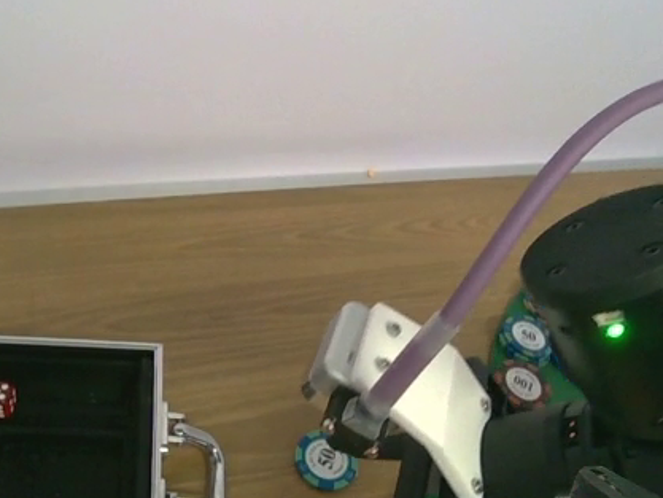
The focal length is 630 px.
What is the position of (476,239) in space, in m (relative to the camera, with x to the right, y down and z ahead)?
(0.128, -0.008, 0.579)

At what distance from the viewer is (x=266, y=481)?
364mm

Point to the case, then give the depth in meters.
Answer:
(158, 486), 0.311 meters

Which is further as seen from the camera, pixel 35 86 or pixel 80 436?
pixel 35 86

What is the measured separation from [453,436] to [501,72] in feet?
1.483

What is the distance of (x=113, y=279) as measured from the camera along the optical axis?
0.439 meters

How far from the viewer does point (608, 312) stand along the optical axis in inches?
7.15

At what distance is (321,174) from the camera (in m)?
0.607

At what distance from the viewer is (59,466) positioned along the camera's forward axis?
1.074 ft

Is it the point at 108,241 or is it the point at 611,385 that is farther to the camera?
the point at 108,241

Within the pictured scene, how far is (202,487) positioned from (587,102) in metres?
0.557

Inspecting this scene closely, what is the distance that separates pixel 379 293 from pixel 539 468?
0.272 m

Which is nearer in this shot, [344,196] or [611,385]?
[611,385]

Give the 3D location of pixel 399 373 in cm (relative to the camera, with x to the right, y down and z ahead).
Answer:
(2.2, 4.1, 20.6)

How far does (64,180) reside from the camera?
506mm

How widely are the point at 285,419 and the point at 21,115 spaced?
297 millimetres

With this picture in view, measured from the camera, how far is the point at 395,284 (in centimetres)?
51.2

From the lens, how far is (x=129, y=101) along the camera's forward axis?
479 mm
